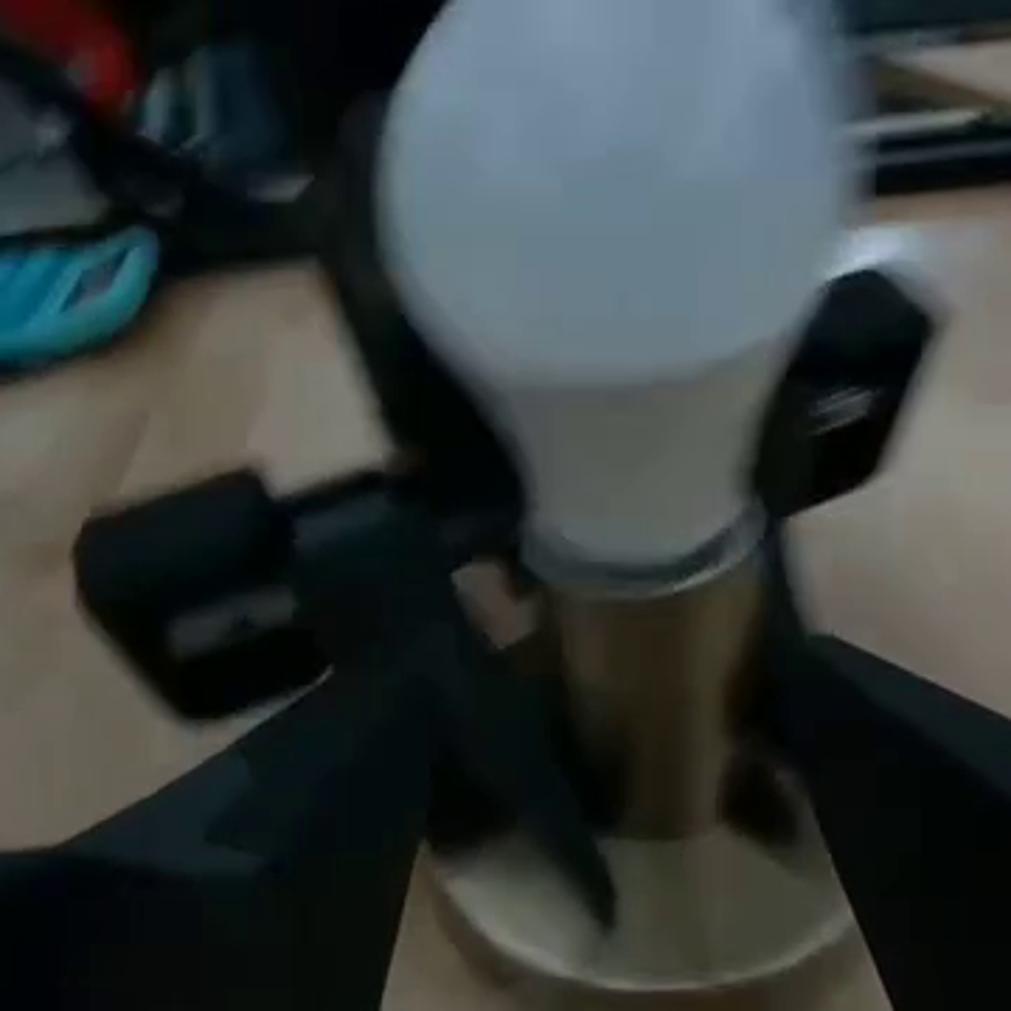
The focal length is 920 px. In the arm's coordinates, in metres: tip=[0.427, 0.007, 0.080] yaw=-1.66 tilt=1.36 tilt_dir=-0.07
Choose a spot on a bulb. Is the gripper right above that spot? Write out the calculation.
Bulb: pixel (616, 268)
Going straight down, the gripper lands: below the picture
Gap right in the picture ≈ 0.003 m
Gap up in the picture ≈ 0.020 m
Picture right, in the arm's axes = (cos(yaw), sin(yaw)) = (cos(-1.66), sin(-1.66)) = (-0.089, -0.996)
Picture up, in the arm's axes = (-sin(yaw), cos(yaw)) = (0.996, -0.089)
Move = gap right × picture right + gap up × picture up = 0.003 × (-0.089, -0.996) + 0.020 × (0.996, -0.089) = (0.020, -0.005) m
New position = tip + move = (0.427, 0.007) + (0.020, -0.005) = (0.447, 0.002) m
Length of the move = √(0.020² + (-0.005)²) = 0.021 m
Lined up (within 0.02 m)? 0.021 ≥ 0.02, so no
